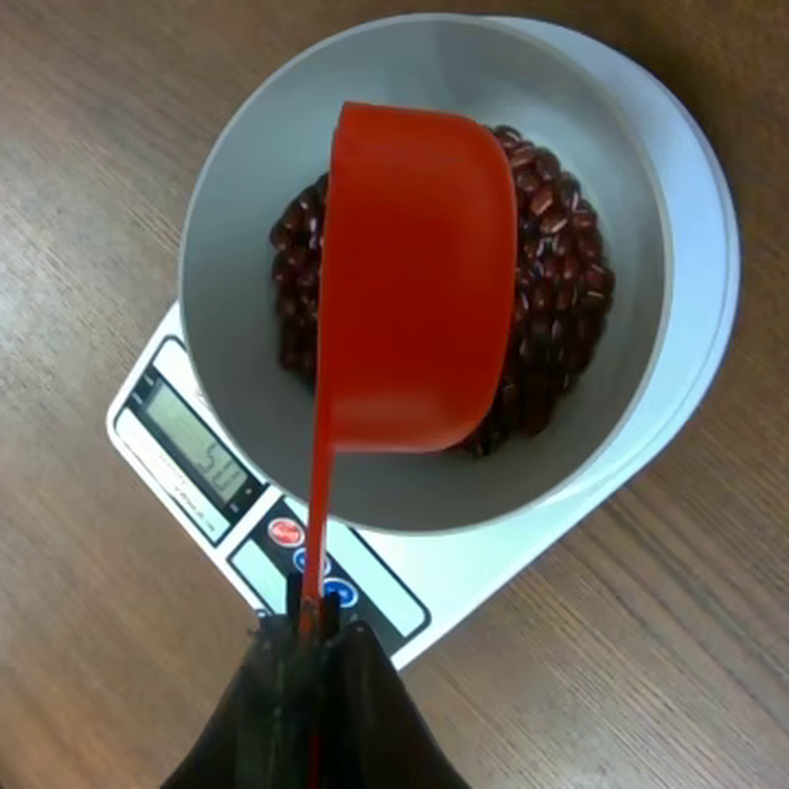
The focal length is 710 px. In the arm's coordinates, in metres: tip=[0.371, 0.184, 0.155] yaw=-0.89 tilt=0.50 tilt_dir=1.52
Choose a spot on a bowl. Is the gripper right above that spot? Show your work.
Bowl: at (220, 209)
Going straight down, the gripper lands at: (459, 507)
Gap right in the image ≈ -0.066 m
Gap up in the image ≈ 0.074 m
Image right, in the arm's axes = (cos(yaw), sin(yaw)) = (cos(-0.89), sin(-0.89)) = (0.629, -0.777)
Image up, in the arm's axes = (-sin(yaw), cos(yaw)) = (0.777, 0.629)
Move = gap right × image right + gap up × image up = -0.066 × (0.629, -0.777) + 0.074 × (0.777, 0.629) = (0.016, 0.098) m
New position = tip + move = (0.371, 0.184) + (0.016, 0.098) = (0.387, 0.282) m
Distance to move = √(0.016² + 0.098²) = 0.099 m
Lined up (within 0.02 m)? 0.099 ≥ 0.02, so no
